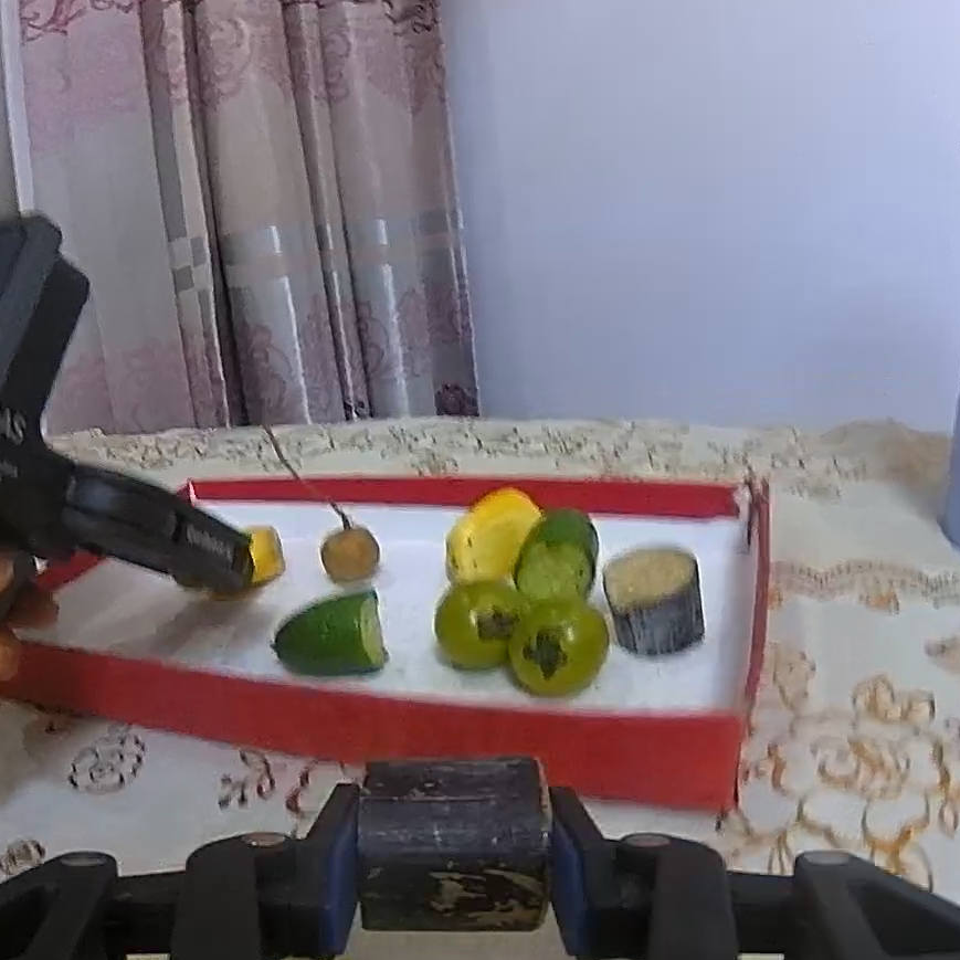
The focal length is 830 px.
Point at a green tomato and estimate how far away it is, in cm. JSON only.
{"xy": [474, 618], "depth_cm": 29.3}
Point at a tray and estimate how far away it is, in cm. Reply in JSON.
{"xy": [688, 718], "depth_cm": 20.9}
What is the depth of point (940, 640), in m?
0.291
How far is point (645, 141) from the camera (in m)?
1.012
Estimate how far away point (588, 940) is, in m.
0.091
